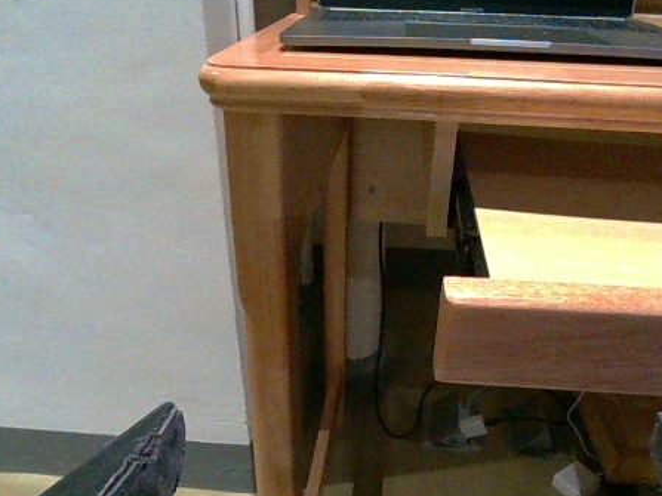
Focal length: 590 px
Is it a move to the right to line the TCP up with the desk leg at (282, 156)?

No

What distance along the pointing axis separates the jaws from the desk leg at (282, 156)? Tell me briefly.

That'd be 0.29m.

